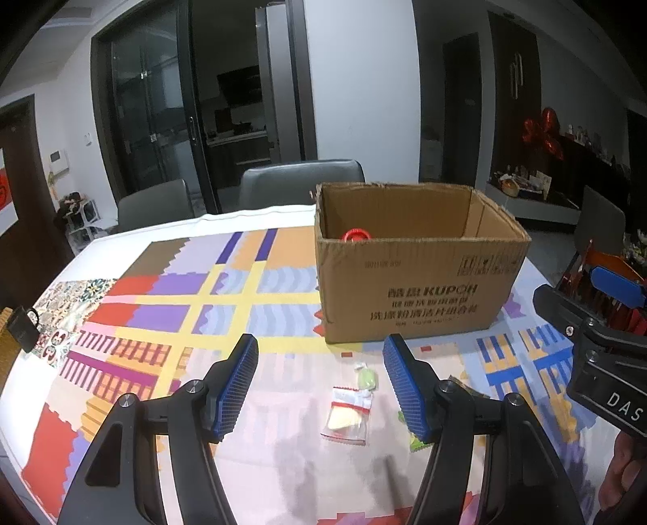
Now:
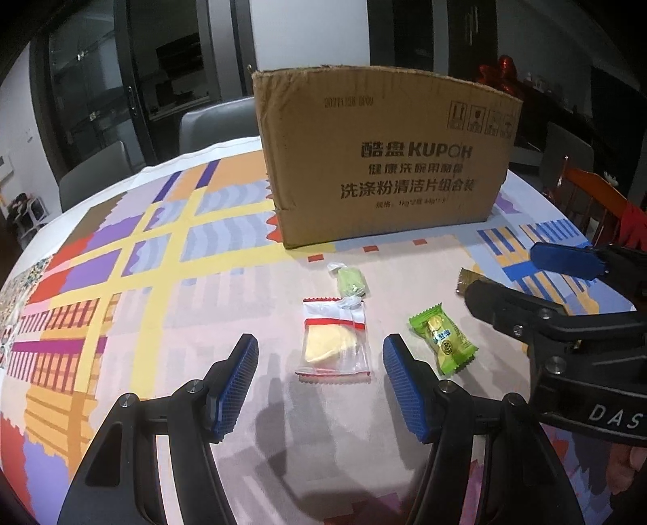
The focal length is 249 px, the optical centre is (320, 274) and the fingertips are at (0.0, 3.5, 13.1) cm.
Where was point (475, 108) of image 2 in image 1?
[483, 258]
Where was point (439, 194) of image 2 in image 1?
[446, 316]
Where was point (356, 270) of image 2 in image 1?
[372, 371]
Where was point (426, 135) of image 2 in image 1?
[439, 281]
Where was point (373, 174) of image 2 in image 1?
[395, 307]
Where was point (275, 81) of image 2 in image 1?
[331, 248]
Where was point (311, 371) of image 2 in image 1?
[330, 434]
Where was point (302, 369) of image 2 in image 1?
[324, 431]
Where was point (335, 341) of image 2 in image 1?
[348, 419]
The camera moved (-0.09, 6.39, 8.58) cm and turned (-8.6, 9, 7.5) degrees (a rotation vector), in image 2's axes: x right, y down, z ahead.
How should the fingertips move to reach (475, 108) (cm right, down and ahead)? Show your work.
In image 1: (483, 258)
Lens distortion: too large to triangulate
Depth by eye: about 13.4 cm
Right of the camera: about 12.2 cm
Down from the camera: about -13.1 cm
Offset = (right, down, depth) - fingertips = (12.2, -13.1, 13.4) - (0.0, 3.5, 13.1) = (12.2, -16.6, 0.3) cm
Would the fingertips close on that exact spot? no
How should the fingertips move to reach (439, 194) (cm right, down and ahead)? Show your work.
In image 1: (446, 316)
Lens distortion: too large to triangulate
Depth by eye: about 19.8 cm
Right of the camera: about 10.8 cm
Down from the camera: about -7.3 cm
Offset = (right, down, depth) - fingertips = (10.8, -7.3, 19.8) - (0.0, 3.5, 13.1) = (10.8, -10.8, 6.7) cm
Would the fingertips close on that exact spot? no
